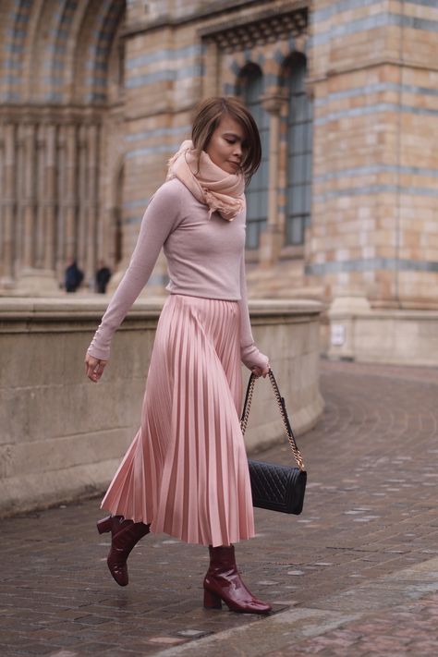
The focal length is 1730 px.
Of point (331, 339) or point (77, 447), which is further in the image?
point (331, 339)

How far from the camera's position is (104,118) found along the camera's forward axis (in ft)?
166

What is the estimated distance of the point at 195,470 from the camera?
6667mm

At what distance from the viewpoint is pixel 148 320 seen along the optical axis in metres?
12.0

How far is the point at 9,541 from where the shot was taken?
9149mm

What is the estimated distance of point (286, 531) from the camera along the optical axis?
9443 mm

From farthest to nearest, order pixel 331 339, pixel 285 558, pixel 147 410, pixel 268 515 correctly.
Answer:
pixel 331 339, pixel 268 515, pixel 285 558, pixel 147 410

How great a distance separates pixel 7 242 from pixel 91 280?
12.3 feet

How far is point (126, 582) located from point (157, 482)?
0.62 meters

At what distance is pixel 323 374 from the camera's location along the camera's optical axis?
82.4 feet

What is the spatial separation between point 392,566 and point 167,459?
1.60m

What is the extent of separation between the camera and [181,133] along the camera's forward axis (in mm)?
41338

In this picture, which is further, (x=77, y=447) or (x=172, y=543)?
(x=77, y=447)

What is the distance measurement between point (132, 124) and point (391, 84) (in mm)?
11321

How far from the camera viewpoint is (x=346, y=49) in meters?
34.2

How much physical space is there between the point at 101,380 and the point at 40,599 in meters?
4.31

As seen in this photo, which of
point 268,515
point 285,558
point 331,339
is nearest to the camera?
point 285,558

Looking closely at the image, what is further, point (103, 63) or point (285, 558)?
point (103, 63)

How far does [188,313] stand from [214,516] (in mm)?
815

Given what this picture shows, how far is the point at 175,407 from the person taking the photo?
6.72 m

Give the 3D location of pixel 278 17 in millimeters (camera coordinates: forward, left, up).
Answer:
(38149, -1317, 6883)

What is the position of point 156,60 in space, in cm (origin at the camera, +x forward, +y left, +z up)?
(4194, 152, 651)

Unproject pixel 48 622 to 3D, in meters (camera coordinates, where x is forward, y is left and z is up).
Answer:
(6.58, 0.65, -1.12)
